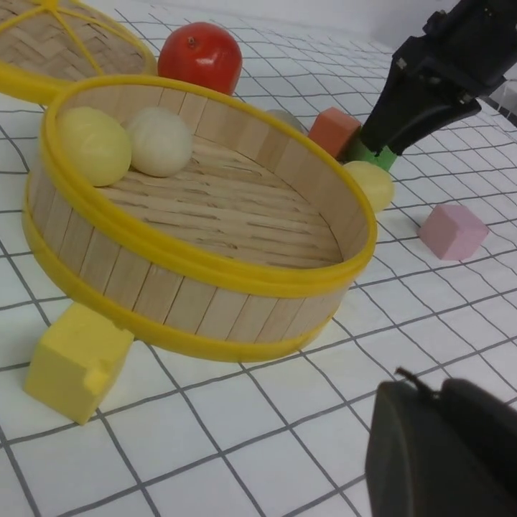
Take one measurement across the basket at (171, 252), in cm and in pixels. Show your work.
Real size ~ 19.7 cm
Edges: (41, 128), (338, 306)
Size in pixels = sqrt((338 - 41)**2 + (306 - 128)**2) = 346 px
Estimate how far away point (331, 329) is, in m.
0.42
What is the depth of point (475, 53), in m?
0.46
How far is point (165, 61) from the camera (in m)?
0.58
